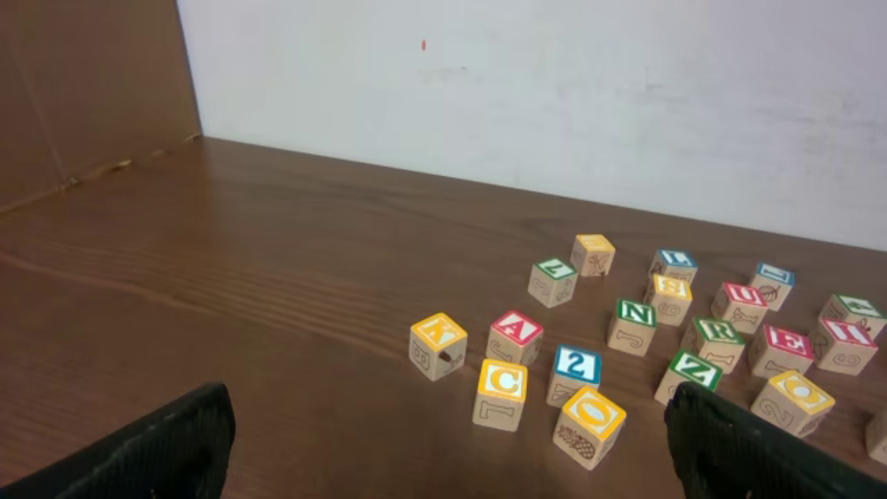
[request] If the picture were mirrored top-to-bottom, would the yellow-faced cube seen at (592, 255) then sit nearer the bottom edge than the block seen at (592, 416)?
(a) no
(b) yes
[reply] (b)
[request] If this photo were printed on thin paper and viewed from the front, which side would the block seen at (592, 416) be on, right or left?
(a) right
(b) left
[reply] (a)
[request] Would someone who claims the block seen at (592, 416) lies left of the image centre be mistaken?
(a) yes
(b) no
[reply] (a)
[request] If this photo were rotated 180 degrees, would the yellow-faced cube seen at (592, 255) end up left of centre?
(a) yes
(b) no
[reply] (a)
